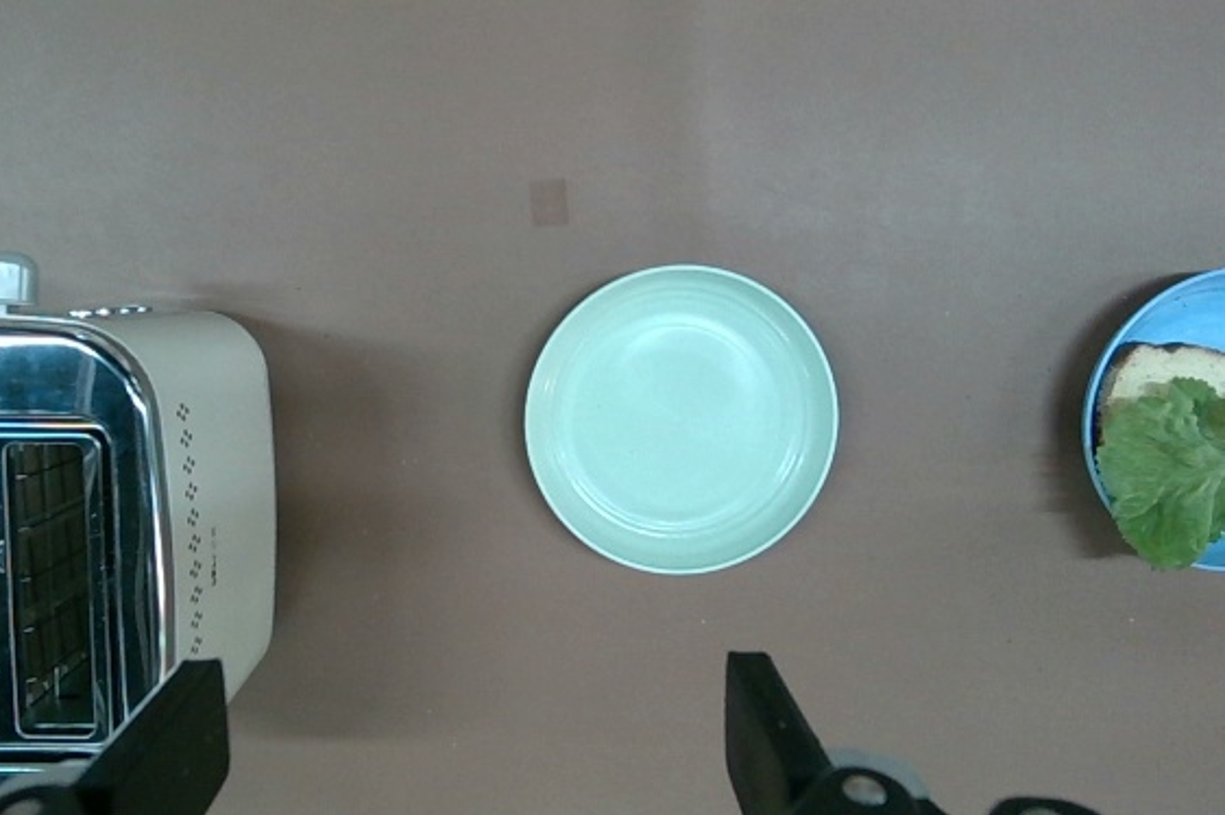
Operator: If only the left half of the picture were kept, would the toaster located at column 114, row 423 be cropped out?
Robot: no
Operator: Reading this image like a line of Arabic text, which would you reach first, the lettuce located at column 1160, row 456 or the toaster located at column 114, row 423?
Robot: the lettuce
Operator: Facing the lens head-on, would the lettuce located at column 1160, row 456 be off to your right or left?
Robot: left
